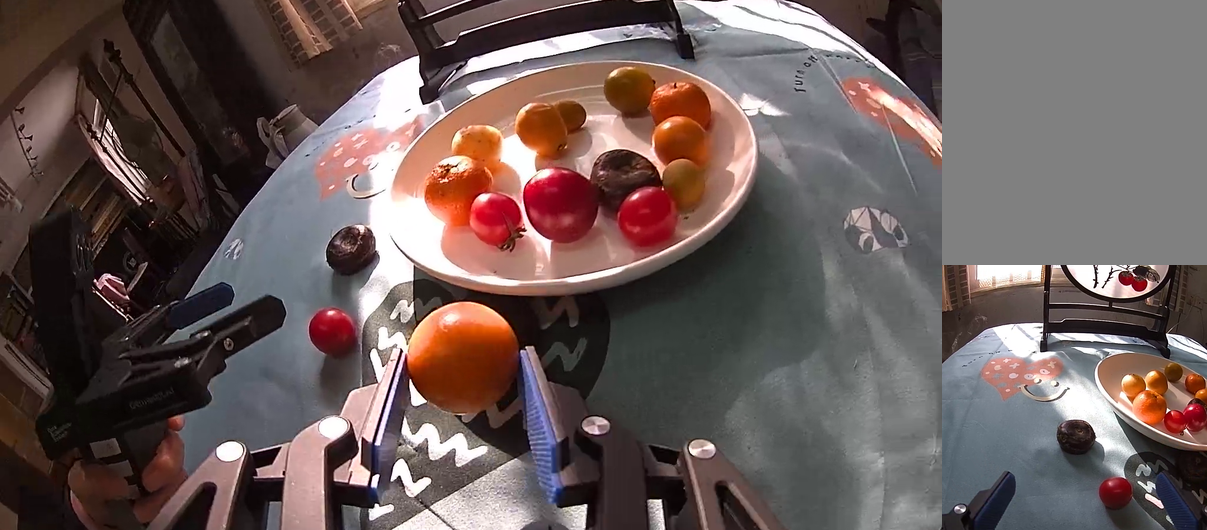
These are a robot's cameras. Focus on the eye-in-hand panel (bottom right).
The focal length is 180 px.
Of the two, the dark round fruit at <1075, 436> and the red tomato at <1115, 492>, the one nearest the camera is the red tomato.
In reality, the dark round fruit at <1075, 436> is 4.4cm wide.
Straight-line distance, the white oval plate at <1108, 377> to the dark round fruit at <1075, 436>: 13.9cm.
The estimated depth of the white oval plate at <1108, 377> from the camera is 28.5cm.
